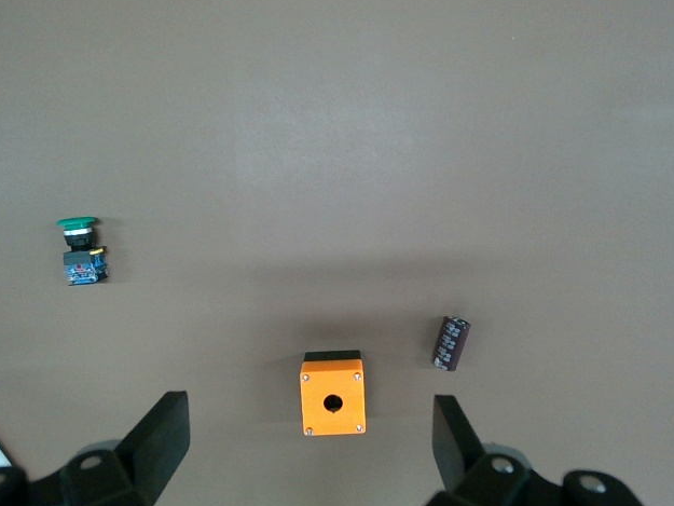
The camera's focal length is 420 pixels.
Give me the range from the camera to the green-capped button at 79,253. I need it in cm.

The green-capped button at 79,253 appears at a camera distance of 49 cm.

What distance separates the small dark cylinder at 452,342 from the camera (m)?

Relative to the camera, the small dark cylinder at 452,342 sits at a depth of 0.50 m.

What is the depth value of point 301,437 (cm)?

The camera sees point 301,437 at a depth of 55 cm.

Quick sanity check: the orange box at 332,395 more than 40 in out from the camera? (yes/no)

No.

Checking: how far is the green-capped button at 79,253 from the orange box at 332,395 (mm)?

The green-capped button at 79,253 and the orange box at 332,395 sit about 339 mm from each other.

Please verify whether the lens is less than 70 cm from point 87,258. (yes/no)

Yes.

